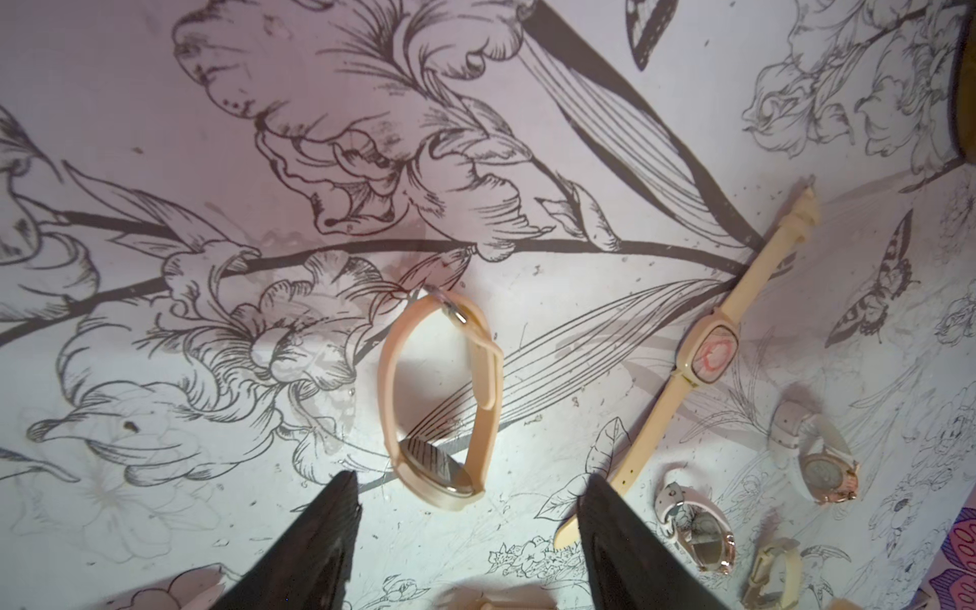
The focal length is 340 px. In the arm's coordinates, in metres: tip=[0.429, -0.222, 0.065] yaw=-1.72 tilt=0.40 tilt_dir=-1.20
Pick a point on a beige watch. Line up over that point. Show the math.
Beige watch: pixel (438, 401)
Where the gripper would land: (430, 396)
Error right in the image: about 0.004 m
Error up in the image: about -0.004 m
Image right, in the arm's axes = (cos(yaw), sin(yaw)) = (cos(-1.72), sin(-1.72)) = (-0.149, -0.989)
Image up, in the arm's axes = (-sin(yaw), cos(yaw)) = (0.989, -0.149)
Move = error right * image right + error up * image up = 0.004 * (-0.149, -0.989) + (-0.004) * (0.989, -0.149) = (-0.005, -0.003) m
Goal = tip + move = (0.429, -0.222) + (-0.005, -0.003) = (0.424, -0.225) m
Distance to move = sqrt((-0.005)^2 + (-0.003)^2) = 0.006 m
Lined up before the move (within 0.02 m)? 0.006 < 0.02, so yes
